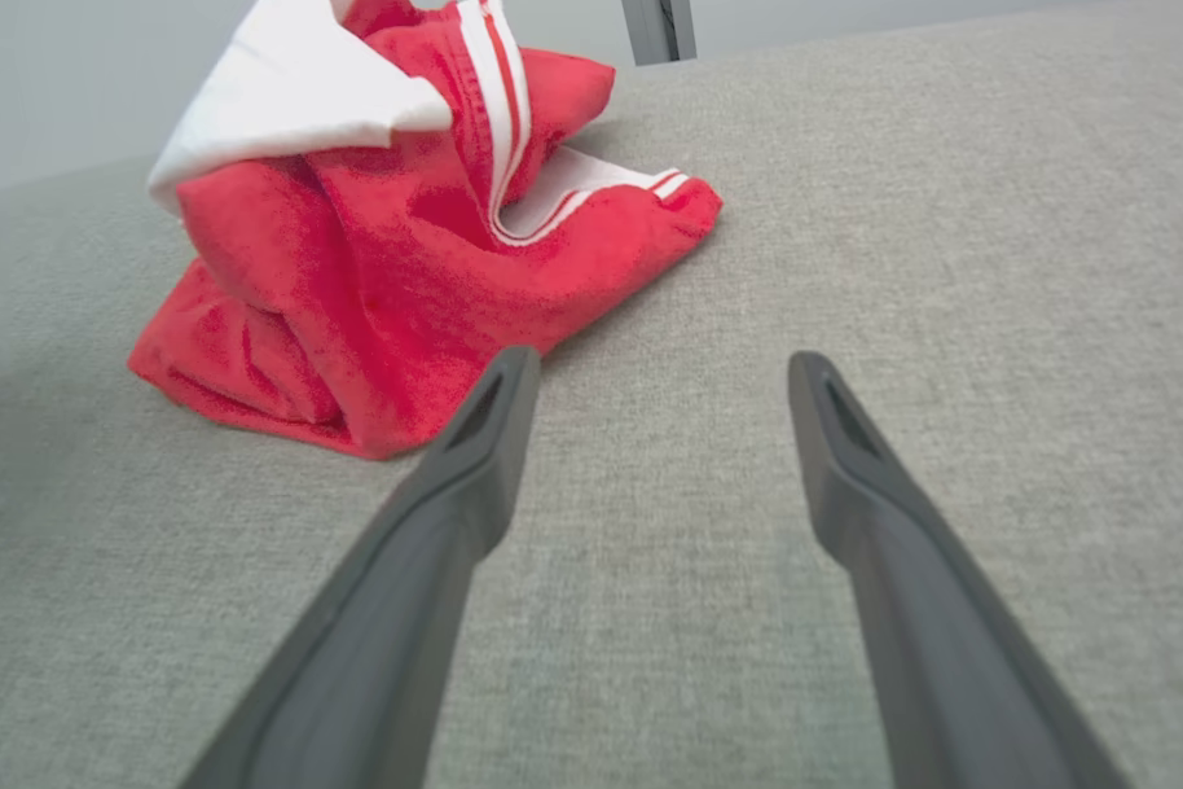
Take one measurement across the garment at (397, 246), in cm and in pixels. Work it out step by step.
True size ≈ 13.6 cm
Edges: (277, 433), (525, 49)
Size in pixels = √((525 - 277)² + (433 - 49)²) = 457 px
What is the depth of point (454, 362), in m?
0.168
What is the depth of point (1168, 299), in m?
0.159
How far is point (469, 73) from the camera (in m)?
0.189
